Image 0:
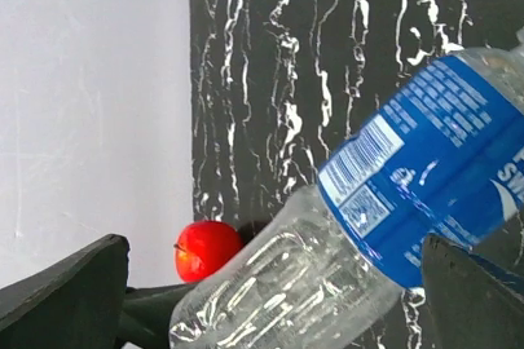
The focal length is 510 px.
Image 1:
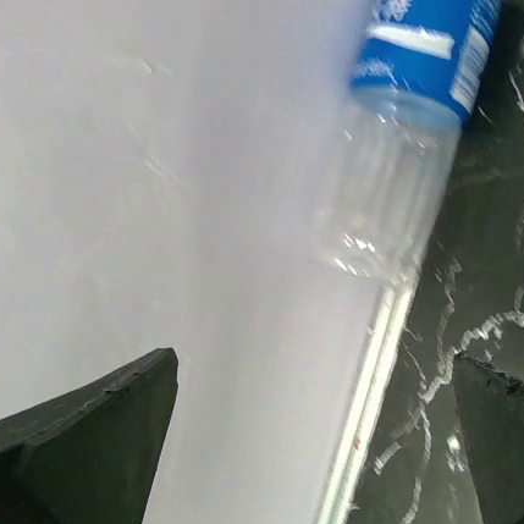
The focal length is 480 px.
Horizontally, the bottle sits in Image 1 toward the right.
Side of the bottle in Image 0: right.
